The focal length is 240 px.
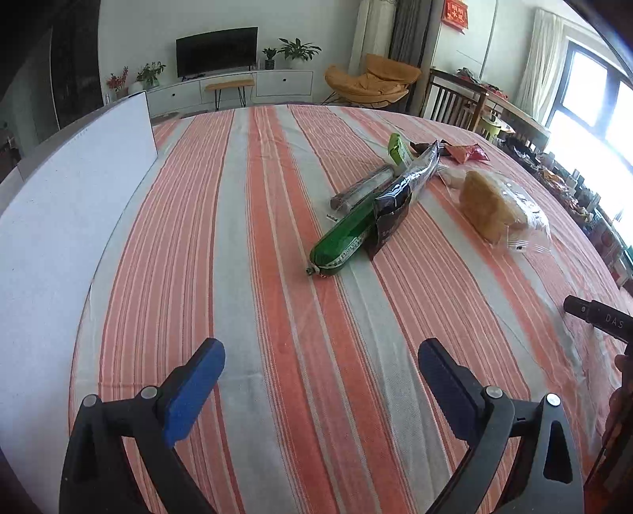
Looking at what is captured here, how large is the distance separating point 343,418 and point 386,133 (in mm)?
421

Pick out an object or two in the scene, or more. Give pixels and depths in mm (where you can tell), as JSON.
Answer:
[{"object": "clear roll", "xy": [364, 192]}, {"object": "red packet", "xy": [467, 152], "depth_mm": 318}, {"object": "dark packet", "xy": [400, 202], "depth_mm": 171}, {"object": "box", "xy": [59, 222]}, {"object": "bagged bread loaf", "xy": [499, 210], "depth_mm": 179}, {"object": "green tube snack", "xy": [346, 237], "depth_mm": 156}]

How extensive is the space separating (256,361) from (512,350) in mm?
181

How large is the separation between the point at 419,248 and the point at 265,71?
2719 millimetres

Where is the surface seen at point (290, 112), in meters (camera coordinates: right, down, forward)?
(-0.054, -0.309, 0.395)

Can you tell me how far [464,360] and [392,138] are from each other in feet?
0.775

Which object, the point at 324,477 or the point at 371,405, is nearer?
the point at 324,477

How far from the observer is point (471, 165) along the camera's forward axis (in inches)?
13.37

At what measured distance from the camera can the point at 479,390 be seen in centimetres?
6.6

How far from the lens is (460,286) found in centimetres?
16.8

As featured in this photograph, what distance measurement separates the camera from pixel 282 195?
0.214 metres

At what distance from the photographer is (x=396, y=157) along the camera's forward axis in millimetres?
227

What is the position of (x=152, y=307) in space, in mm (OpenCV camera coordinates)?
(-109, 23, 132)

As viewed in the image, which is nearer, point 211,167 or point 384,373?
point 384,373

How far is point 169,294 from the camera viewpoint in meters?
0.140

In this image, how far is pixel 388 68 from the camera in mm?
1690

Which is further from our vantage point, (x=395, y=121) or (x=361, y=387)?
(x=395, y=121)

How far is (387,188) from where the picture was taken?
17.0cm
